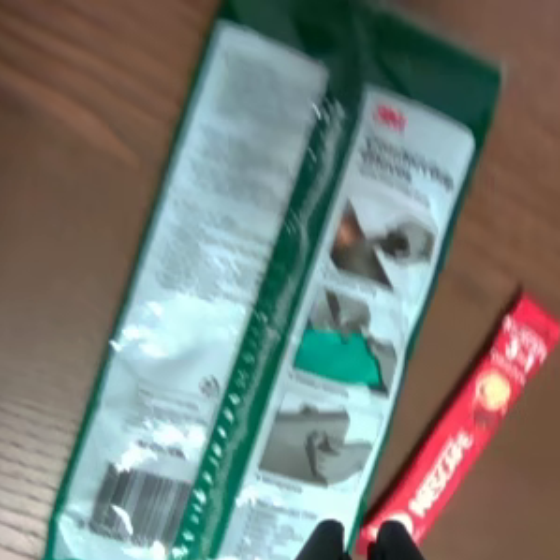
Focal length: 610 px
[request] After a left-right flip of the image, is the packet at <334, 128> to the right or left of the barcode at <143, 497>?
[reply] Left
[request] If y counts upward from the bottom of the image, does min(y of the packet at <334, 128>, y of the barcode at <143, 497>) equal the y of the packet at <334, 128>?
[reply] No
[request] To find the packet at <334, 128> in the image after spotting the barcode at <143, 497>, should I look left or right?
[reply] Right
